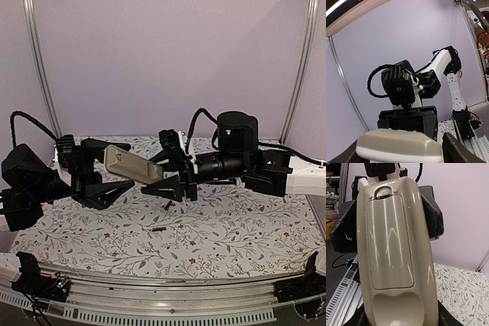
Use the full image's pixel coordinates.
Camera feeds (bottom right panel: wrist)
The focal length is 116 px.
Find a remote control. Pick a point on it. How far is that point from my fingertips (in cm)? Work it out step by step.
Where the fingertips would meet: pixel (401, 303), depth ~ 9.3 cm
Remote control: pixel (392, 247), depth ~ 6.3 cm
Ahead = object depth - fingertip depth = 6.3 - 9.3 = -3.0 cm
Right of the fingertips ~ -0.5 cm
Down from the fingertips ~ -5.0 cm
Straight-line distance = sqrt(ahead**2 + right**2 + down**2) = sqrt((-3.0)**2 + (-0.5)**2 + (-5.0)**2) = 5.9 cm
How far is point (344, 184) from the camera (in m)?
0.527
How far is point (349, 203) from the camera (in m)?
0.112
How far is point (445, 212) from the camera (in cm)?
58.3
